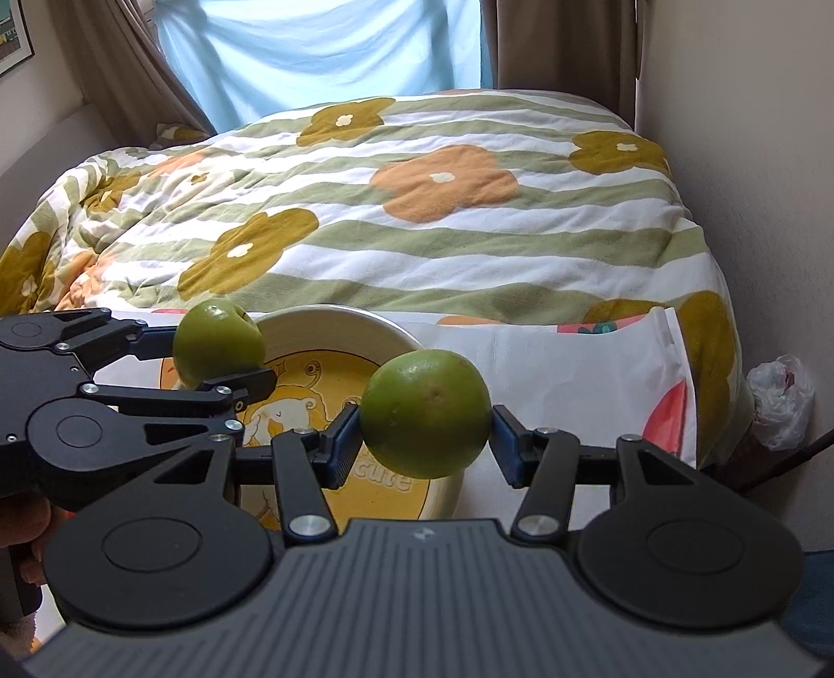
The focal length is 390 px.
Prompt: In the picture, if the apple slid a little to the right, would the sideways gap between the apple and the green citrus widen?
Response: no

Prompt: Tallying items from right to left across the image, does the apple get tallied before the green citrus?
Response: no

